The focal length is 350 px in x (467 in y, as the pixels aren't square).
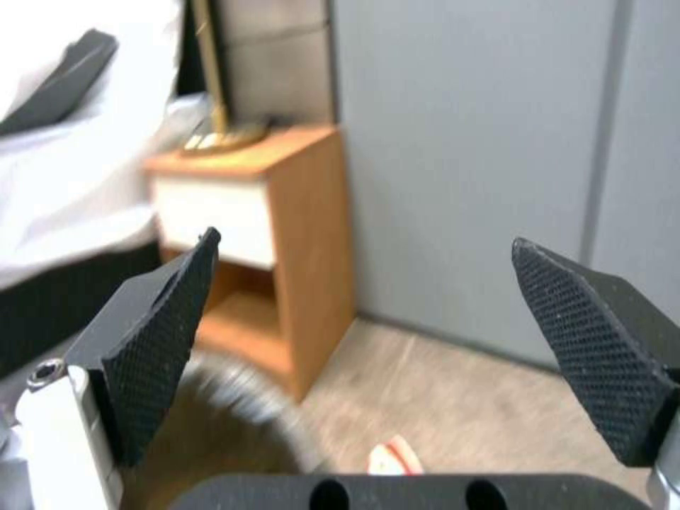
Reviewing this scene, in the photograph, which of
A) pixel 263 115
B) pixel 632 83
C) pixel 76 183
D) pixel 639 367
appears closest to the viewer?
pixel 639 367

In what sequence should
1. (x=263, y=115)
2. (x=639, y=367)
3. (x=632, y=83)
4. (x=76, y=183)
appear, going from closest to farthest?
(x=639, y=367) → (x=632, y=83) → (x=76, y=183) → (x=263, y=115)

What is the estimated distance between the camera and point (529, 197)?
0.721 m

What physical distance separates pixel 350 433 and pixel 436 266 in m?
0.375

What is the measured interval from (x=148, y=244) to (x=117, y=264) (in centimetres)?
8.5

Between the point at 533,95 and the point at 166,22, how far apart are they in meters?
0.915

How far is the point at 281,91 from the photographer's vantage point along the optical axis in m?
0.975

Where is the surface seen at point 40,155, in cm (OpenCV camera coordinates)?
(-62.1, -15.6, 70.5)

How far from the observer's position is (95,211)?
30.62 inches

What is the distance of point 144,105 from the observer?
0.883 meters

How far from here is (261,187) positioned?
0.660 meters

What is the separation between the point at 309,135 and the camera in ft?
2.816

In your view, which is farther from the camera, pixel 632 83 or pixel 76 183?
pixel 76 183

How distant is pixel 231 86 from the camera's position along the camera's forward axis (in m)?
1.063

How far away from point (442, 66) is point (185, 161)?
59.2cm

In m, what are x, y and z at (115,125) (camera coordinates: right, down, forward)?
(-0.548, -0.237, 0.830)

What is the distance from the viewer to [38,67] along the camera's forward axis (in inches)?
27.72

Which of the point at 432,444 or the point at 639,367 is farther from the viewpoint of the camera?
the point at 432,444

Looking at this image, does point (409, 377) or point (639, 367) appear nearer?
point (639, 367)

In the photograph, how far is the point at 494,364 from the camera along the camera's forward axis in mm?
850

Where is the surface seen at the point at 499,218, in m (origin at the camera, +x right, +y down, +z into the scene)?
(0.354, -0.063, 0.766)

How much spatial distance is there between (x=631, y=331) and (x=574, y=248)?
2.494 ft

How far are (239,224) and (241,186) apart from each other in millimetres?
66
